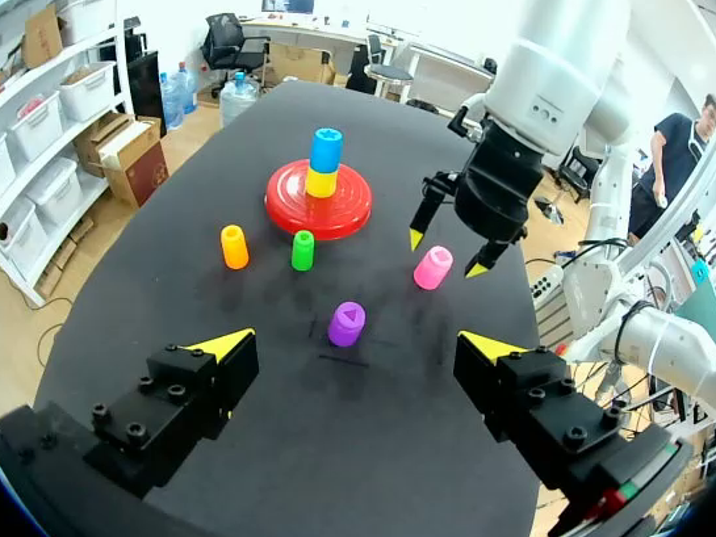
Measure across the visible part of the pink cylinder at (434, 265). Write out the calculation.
Real size ≈ 6.4 cm
Endpoints: (419, 287), (446, 249)
Apparent size = sqrt((446 - 419)^2 + (287 - 249)^2) = 47 px
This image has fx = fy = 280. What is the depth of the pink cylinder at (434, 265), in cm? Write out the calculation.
Distance = focal length * real size / apparent size = 280 * 6.4 / 47 = 38.1 cm
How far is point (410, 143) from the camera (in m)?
0.676
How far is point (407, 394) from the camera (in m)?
0.274
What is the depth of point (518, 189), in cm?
22.7
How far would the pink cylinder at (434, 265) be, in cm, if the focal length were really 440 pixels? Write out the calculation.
Distance = focal length * real size / apparent size = 440 * 6.4 / 47 = 59.9 cm
